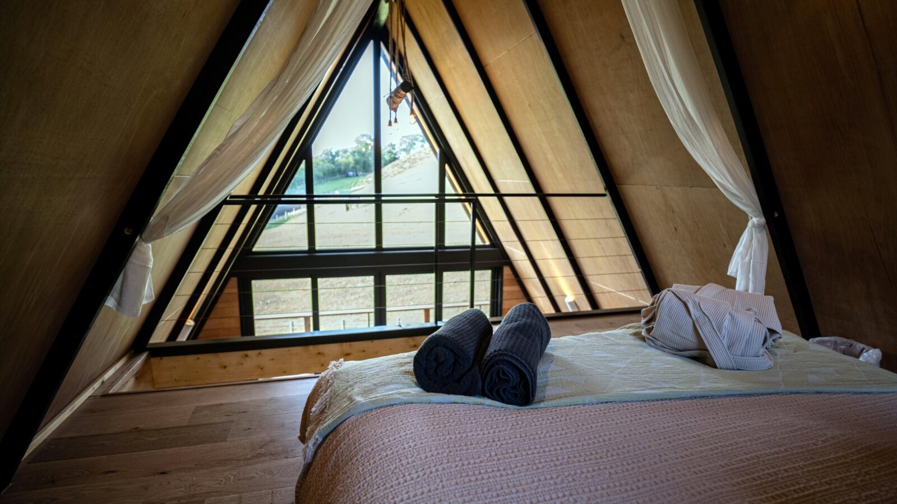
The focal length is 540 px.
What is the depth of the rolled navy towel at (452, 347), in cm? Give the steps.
Edge pixels: (468, 309), (467, 396)
Real size ≈ 22.8 cm
Size in pixels = √((468 - 467)² + (396 - 309)²) = 87 px
Distance from the camera = focal length × real size / size in pixels = 540 × 22.8 / 87 = 141.5 cm
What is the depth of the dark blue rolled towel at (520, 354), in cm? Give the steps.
Edge pixels: (529, 302), (502, 403)
Real size ≈ 26.7 cm
Size in pixels = √((529 - 502)² + (403 - 302)²) = 105 px
Distance from the camera = focal length × real size / size in pixels = 540 × 26.7 / 105 = 137.3 cm
